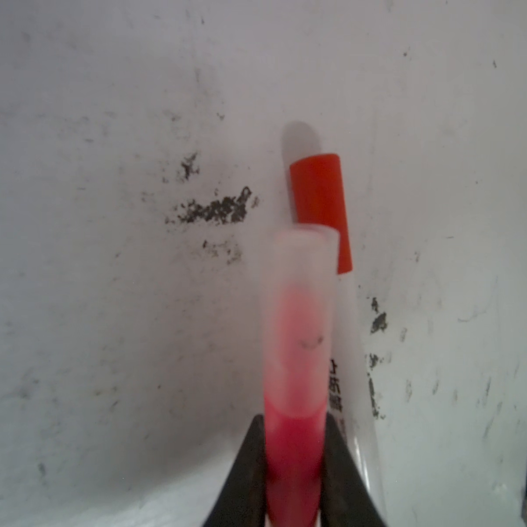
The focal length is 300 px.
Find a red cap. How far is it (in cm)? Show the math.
Location: (319, 201)
Endpoints: (296, 218), (346, 212)
Size in pixels = √((346 - 296)² + (218 - 212)²) = 50 px
Physical size ≈ 1.7 cm
Distance from the camera = focal length × physical size / size in pixels = 300 × 1.7 / 50 = 10.2 cm
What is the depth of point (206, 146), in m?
0.096
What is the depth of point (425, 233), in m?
0.139
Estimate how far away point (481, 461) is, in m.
0.161
